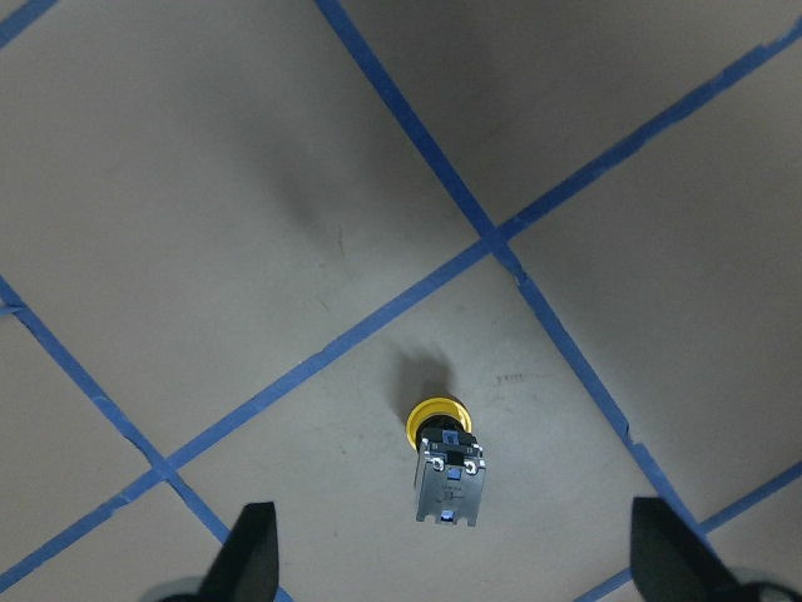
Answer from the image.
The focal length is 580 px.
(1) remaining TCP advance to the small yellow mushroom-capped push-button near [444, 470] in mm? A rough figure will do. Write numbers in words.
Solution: one hundred sixteen millimetres
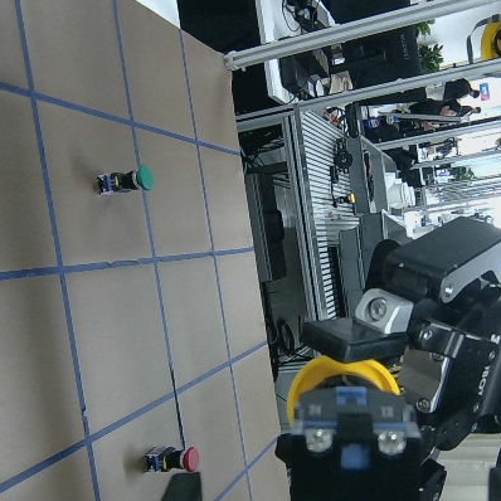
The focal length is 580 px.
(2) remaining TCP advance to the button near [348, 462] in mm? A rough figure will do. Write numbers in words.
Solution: fifty millimetres
